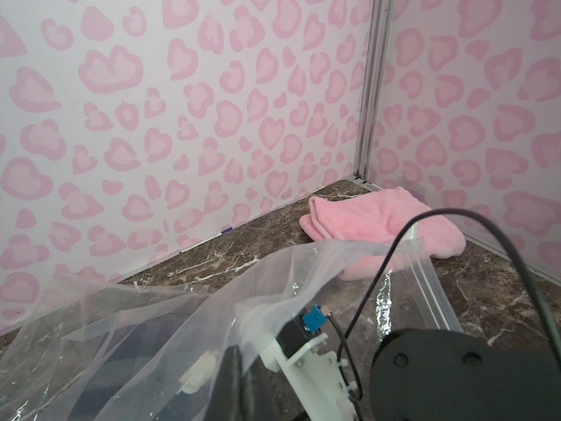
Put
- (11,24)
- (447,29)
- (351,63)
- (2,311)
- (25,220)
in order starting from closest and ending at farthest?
(11,24), (25,220), (2,311), (447,29), (351,63)

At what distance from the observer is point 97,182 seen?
45.1 cm

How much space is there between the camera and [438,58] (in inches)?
24.06

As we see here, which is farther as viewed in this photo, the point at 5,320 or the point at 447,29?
the point at 447,29

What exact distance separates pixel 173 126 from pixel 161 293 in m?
0.309

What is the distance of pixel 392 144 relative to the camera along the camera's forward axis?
0.773 meters

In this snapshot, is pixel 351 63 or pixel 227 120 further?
pixel 351 63

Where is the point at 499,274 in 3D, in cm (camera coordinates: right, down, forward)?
(37.7, 10.5, 52.0)

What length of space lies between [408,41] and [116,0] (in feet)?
1.977

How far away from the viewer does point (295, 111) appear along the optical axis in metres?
0.646

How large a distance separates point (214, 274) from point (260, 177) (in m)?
0.261

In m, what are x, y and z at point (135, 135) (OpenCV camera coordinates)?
(-0.278, -0.135, 0.460)

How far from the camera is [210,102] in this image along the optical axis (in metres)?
0.519

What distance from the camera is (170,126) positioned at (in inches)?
19.32

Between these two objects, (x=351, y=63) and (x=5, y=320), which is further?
(x=351, y=63)

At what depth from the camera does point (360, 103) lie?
2.468 feet

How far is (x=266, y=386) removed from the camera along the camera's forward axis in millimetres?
74

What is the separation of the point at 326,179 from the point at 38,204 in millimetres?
697

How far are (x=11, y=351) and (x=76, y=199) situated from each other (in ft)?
0.867

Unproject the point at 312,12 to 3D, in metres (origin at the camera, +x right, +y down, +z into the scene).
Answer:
(0.061, -0.389, 0.564)

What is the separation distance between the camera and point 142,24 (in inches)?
15.88

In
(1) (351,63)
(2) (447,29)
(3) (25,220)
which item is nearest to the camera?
(3) (25,220)

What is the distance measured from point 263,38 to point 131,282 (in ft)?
1.809
